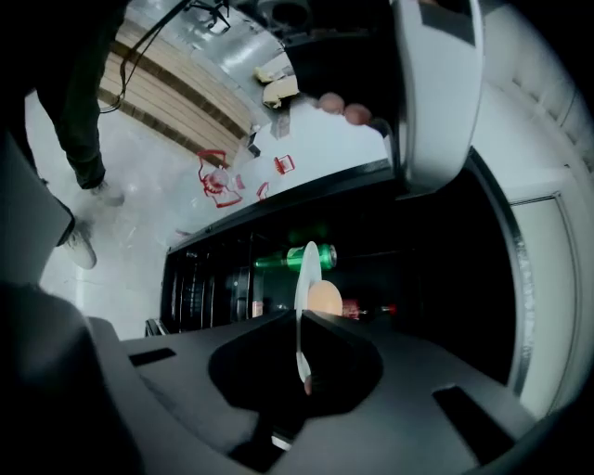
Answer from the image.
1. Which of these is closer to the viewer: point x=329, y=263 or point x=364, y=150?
point x=329, y=263
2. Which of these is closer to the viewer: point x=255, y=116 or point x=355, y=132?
point x=355, y=132
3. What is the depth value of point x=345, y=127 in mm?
863
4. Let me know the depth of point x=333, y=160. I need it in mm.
795
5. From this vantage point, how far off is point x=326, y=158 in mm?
810
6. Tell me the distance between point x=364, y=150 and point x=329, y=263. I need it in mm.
842
